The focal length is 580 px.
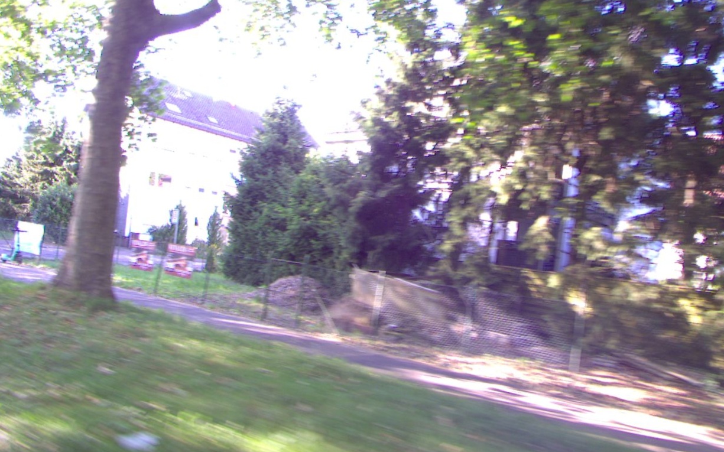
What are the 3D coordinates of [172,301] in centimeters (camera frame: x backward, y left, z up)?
(-1633, 507, -200)

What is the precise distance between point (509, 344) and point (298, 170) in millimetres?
14553

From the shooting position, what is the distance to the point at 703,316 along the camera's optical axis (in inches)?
436

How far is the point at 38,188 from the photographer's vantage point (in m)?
40.3

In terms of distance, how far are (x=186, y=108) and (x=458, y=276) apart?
141 ft

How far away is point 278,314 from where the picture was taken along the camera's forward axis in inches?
642

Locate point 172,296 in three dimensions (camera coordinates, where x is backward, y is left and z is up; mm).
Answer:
(-17665, 5462, -2012)

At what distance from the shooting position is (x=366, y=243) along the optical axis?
20133 millimetres

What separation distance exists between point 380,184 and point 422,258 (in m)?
2.78

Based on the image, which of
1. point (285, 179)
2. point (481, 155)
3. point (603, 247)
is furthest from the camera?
point (285, 179)

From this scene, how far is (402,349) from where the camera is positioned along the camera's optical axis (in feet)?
40.8

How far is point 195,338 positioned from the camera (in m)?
7.89

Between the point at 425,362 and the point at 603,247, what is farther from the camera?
the point at 603,247

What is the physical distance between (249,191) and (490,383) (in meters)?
18.5

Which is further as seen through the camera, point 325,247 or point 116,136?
point 325,247

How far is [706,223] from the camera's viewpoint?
35.6 ft

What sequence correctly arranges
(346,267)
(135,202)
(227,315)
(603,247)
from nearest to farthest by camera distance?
(603,247) → (227,315) → (346,267) → (135,202)

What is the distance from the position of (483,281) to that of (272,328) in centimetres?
542

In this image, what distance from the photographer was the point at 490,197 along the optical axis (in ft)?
49.8

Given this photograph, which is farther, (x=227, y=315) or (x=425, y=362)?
(x=227, y=315)

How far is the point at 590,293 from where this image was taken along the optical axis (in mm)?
13580

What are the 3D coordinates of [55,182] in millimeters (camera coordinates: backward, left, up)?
(-43045, 20832, 2723)

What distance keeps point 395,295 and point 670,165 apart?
6.90 metres
